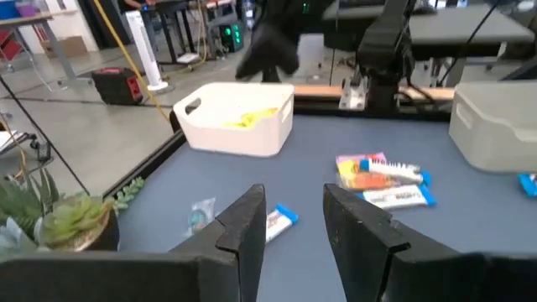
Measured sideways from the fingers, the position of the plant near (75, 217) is 0.20 m left.
